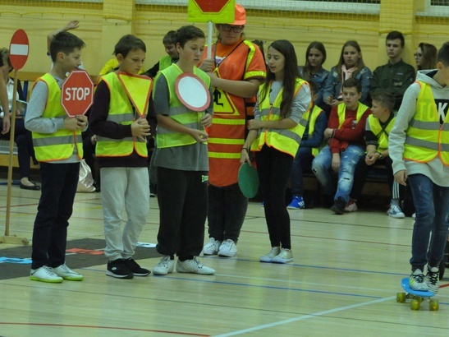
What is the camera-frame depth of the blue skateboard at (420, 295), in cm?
1111.7
